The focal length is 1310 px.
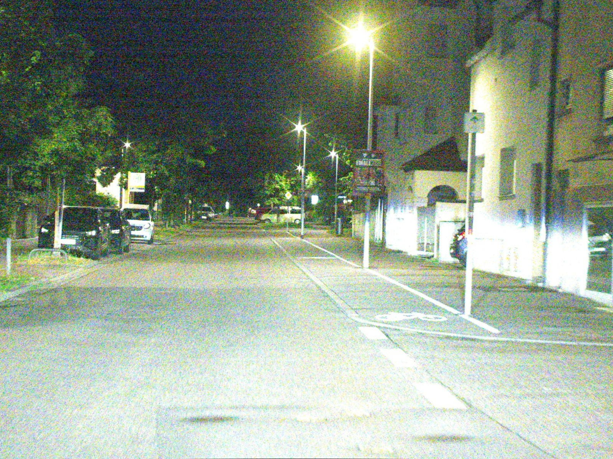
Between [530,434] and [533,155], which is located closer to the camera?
[530,434]

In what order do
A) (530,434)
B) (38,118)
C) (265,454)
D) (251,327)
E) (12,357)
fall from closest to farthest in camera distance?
(265,454) < (530,434) < (12,357) < (251,327) < (38,118)

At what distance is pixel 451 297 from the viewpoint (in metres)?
22.5

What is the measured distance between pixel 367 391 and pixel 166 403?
1.87 m

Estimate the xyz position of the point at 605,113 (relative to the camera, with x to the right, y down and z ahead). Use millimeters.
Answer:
(5182, -1997, 22865)

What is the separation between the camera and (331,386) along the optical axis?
37.6 ft

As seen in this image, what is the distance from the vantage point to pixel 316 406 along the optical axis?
33.7 feet

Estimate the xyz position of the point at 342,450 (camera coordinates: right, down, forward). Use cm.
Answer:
(23, 142, 847)

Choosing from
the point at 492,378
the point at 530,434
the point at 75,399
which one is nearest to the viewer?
the point at 530,434

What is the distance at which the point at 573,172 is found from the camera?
2537 centimetres

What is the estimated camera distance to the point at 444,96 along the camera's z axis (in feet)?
155

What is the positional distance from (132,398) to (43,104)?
15.5 meters

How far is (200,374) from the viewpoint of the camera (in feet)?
40.2

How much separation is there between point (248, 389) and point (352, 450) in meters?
2.91

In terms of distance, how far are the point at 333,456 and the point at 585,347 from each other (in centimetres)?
724

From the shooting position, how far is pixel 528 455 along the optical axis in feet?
27.6

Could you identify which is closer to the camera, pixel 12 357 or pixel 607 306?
pixel 12 357

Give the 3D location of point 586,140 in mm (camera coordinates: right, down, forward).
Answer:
(5108, -1611, 24048)

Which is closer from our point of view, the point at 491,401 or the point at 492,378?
the point at 491,401

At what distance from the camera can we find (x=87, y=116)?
34.4 metres

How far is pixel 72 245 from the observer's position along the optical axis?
3512 centimetres

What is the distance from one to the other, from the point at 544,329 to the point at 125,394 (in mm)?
7517

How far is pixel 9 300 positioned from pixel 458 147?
26764 millimetres
